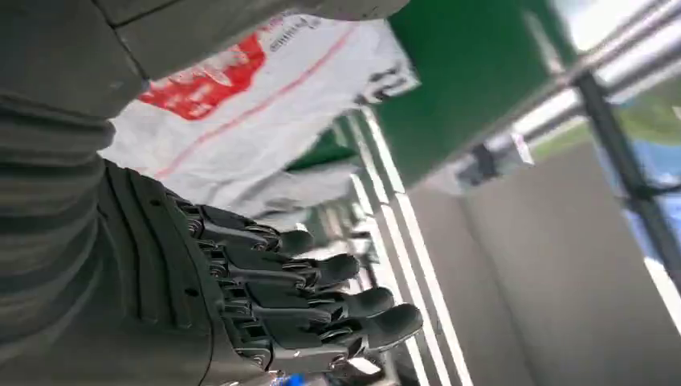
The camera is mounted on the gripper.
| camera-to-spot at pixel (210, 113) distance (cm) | 32.3 |
